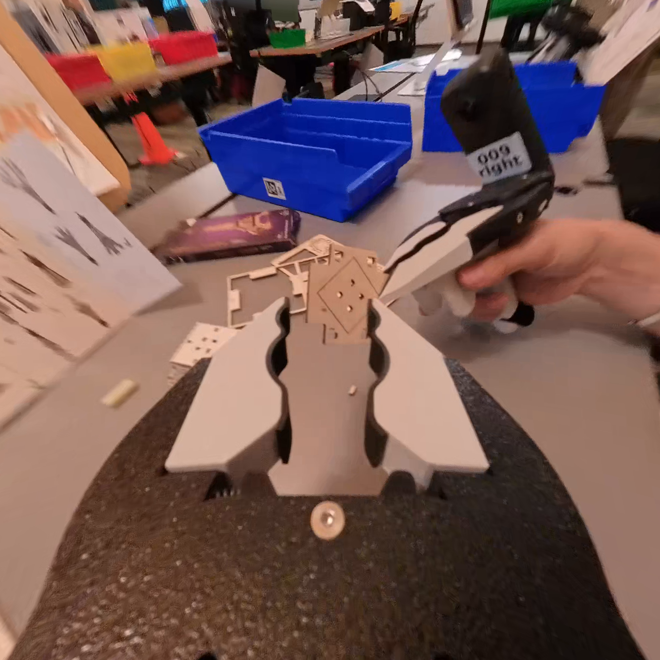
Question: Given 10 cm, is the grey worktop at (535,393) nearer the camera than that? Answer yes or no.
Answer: No.

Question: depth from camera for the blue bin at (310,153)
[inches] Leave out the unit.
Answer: 14.2

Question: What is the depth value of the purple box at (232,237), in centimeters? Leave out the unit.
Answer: 39.4

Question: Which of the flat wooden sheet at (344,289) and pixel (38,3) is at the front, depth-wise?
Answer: flat wooden sheet at (344,289)

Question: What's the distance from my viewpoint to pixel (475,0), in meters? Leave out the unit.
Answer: 4.572

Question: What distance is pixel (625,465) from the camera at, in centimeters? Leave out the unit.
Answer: 19.0

